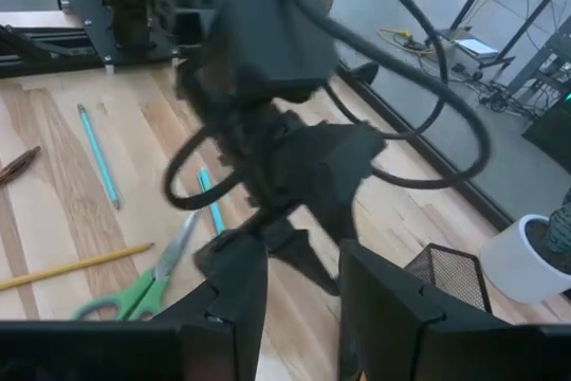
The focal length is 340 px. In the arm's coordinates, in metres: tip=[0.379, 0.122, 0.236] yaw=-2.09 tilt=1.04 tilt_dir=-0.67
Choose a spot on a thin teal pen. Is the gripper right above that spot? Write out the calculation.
Thin teal pen: at (109, 185)
Going straight down, the gripper lands: below the image
Offset right in the image ≈ -0.145 m
Offset up in the image ≈ 0.203 m
Image right, in the arm's axes = (cos(yaw), sin(yaw)) = (cos(-2.09), sin(-2.09)) = (-0.496, -0.868)
Image up, in the arm's axes = (-sin(yaw), cos(yaw)) = (0.868, -0.496)
Move = offset right · image right + offset up · image up = -0.145 · (-0.496, -0.868) + 0.203 · (0.868, -0.496) = (0.248, 0.025) m
New position = tip + move = (0.379, 0.122) + (0.248, 0.025) = (0.627, 0.147) m
Distance to move = √(0.248² + 0.025²) = 0.249 m
Lined up (within 0.02 m)? 0.249 ≥ 0.02, so no
